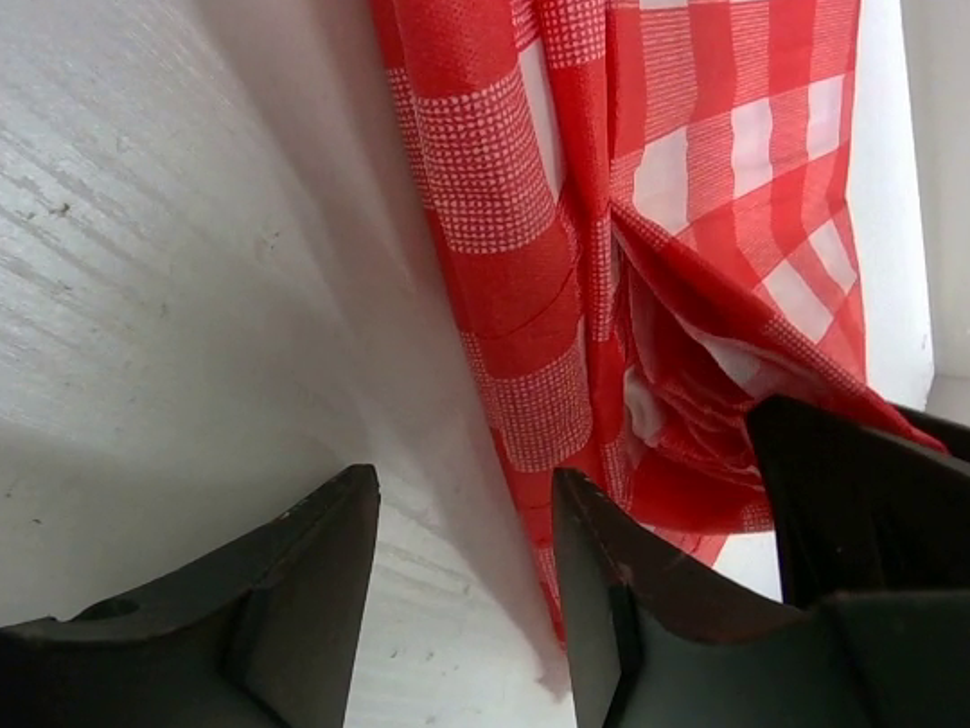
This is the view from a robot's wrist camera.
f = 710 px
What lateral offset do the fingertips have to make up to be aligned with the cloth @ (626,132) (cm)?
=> Right 3.4 cm.
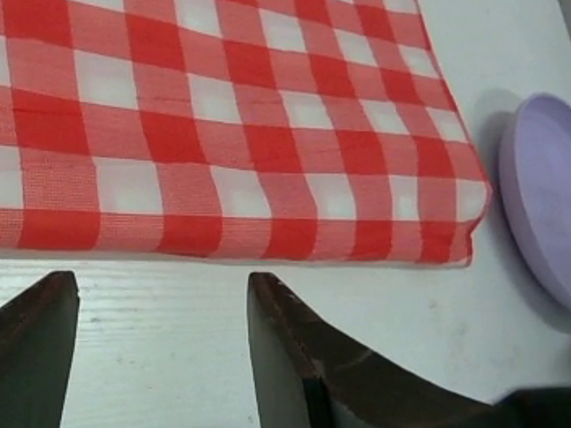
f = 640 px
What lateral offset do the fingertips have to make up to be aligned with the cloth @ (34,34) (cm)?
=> Left 6.5 cm.
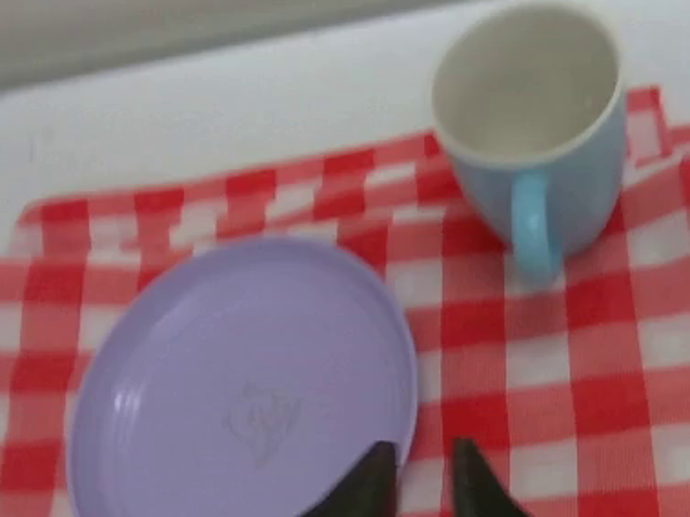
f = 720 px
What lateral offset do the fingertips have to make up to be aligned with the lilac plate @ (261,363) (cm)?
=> Left 9.6 cm.
